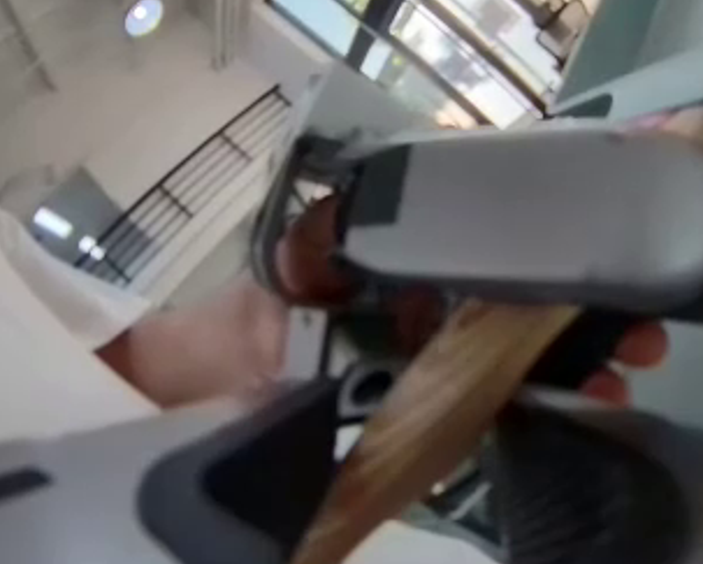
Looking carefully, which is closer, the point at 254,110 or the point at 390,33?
the point at 390,33

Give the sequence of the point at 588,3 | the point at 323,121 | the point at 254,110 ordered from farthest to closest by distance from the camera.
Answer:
the point at 254,110 → the point at 588,3 → the point at 323,121

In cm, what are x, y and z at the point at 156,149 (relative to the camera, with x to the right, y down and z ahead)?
(-321.7, -199.8, 512.8)

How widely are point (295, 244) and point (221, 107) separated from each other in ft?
21.356

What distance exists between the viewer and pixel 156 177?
16.724 feet

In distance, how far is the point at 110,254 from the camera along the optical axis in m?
4.927

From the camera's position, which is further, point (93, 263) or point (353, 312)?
point (93, 263)

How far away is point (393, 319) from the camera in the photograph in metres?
0.137

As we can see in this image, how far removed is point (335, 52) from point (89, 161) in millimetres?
4322

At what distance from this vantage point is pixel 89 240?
16.153ft

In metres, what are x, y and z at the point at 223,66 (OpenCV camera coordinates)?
(-2.493, -3.836, 5.572)

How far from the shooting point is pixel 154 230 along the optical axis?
5071 millimetres

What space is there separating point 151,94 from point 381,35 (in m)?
4.084

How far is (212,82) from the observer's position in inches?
215.69

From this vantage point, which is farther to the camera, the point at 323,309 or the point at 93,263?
the point at 93,263

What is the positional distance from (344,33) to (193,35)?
10.787ft

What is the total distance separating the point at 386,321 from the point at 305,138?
0.250 ft

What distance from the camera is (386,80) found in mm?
4526

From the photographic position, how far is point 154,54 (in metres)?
5.188

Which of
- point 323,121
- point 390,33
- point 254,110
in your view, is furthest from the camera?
point 254,110

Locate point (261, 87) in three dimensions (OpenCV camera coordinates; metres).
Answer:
(-1.759, -3.463, 5.711)

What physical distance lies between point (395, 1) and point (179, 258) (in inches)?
181.89

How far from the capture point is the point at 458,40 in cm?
333.2
